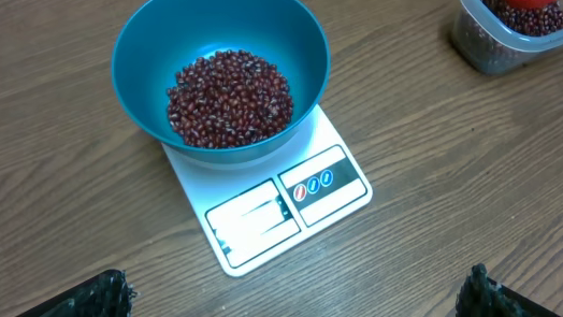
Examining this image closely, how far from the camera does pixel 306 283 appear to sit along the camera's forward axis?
303 mm

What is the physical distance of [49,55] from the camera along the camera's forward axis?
402 mm

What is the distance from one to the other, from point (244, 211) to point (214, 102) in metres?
0.100

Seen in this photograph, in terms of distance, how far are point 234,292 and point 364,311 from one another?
0.113m

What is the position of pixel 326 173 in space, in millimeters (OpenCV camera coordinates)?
(42, 14, 324)

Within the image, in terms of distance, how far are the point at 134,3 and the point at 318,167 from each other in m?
0.309

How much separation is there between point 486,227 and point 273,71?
0.255 meters

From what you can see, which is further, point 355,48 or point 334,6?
point 334,6

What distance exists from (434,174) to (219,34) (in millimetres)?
255

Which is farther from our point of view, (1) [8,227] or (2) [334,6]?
(2) [334,6]

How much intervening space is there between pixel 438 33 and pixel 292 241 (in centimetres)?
31.6

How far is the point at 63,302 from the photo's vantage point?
7.4 centimetres

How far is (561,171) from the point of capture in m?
0.349

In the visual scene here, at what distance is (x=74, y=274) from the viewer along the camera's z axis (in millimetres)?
305

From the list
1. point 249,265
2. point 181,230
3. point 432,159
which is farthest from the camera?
point 432,159

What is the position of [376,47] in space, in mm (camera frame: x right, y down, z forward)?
(113, -131, 412)

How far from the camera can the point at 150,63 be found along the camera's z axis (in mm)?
314

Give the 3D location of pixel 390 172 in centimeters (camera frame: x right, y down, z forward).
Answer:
(11.0, 1.4, 34.6)

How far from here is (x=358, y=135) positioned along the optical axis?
0.363 meters

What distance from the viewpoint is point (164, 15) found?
0.308 meters

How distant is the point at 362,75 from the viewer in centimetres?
39.5

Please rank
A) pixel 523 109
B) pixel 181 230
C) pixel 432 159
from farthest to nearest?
1. pixel 523 109
2. pixel 432 159
3. pixel 181 230

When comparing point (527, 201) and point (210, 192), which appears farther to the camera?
point (527, 201)
